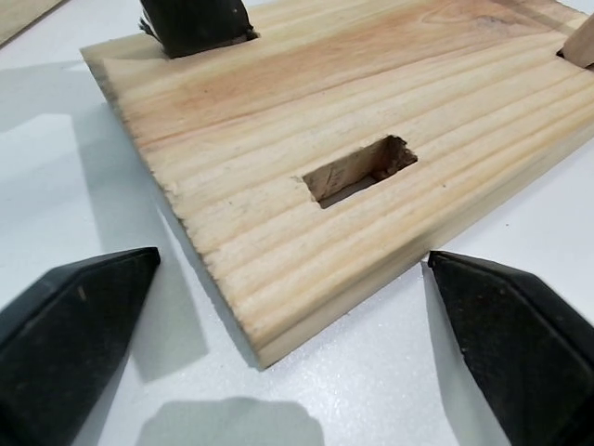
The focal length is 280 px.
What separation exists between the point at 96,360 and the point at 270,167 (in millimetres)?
69

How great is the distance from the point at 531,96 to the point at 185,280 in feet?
0.484

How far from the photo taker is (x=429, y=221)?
8.3cm

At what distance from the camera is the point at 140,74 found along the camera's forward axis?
0.113 metres

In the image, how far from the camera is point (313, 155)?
0.094m

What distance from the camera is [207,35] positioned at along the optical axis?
0.395ft

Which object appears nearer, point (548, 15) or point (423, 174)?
point (423, 174)

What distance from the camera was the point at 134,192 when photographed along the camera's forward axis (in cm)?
11.8

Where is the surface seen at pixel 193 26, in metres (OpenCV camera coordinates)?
(-0.042, -0.088, 0.116)

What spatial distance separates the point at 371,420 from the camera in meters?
0.079

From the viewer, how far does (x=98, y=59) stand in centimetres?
11.9

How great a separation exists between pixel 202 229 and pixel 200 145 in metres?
0.034

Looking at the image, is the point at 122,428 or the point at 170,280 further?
the point at 170,280

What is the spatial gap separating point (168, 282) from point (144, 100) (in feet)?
0.224

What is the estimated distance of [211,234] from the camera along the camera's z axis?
77mm

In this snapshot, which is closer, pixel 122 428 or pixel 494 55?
pixel 122 428

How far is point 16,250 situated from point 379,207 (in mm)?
128

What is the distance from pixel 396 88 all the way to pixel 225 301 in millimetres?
95

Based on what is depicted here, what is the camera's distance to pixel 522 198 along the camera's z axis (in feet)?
0.396

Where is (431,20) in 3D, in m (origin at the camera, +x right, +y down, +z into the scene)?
(0.067, -0.107, 0.138)

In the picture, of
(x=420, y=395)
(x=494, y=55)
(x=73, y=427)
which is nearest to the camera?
(x=73, y=427)

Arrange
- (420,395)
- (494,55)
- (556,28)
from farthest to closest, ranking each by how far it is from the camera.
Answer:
(556,28) > (494,55) > (420,395)

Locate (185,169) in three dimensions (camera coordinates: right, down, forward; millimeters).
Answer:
(-35, -22, 89)
